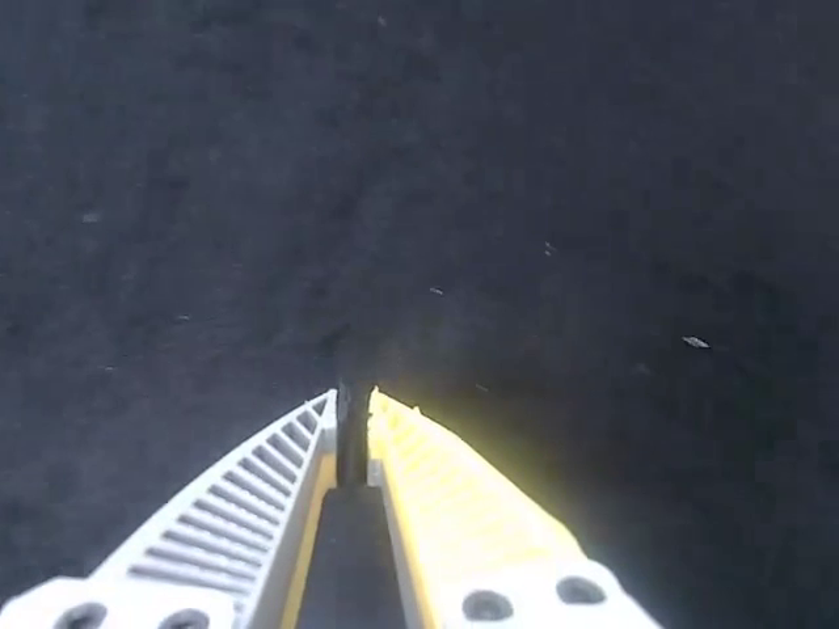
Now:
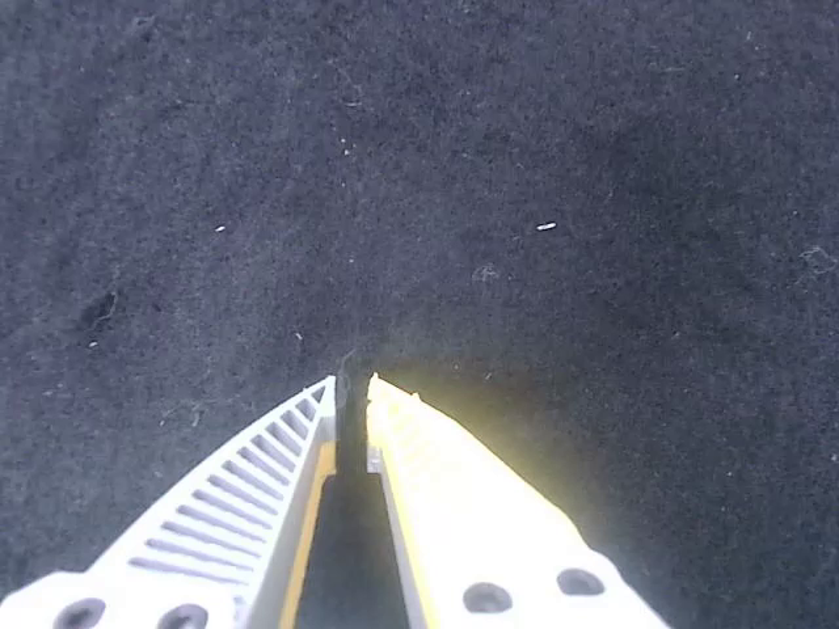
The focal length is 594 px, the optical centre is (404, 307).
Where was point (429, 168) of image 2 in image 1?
[602, 272]
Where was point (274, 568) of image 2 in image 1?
on the gripper
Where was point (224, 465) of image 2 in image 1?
on the gripper
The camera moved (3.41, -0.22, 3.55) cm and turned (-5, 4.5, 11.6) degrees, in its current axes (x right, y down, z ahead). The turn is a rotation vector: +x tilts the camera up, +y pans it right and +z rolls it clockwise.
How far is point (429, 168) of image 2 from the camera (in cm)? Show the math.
Match in image 1: (602, 272)
Lens distortion: small
Without the rotation = (602, 272) rotated by (5, -4.5, -11.6) degrees = (538, 187)
Shift in x = 538 − 429 = 109 px
Pixels from centre = 538 − 404 = 134 px
Depth = (focal length × move right − pixels from centre × move ahead) ÷ shift = (594 × 3.41 − 134 × 3.55) ÷ 109 = (2025.54 − 475.7) ÷ 109 = 1549.84 ÷ 109 = 14.2 cm
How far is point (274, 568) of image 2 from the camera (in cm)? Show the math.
Match in image 1: it moves with the camera, so can't triangulate
Estimated depth ≈ 8.2 cm
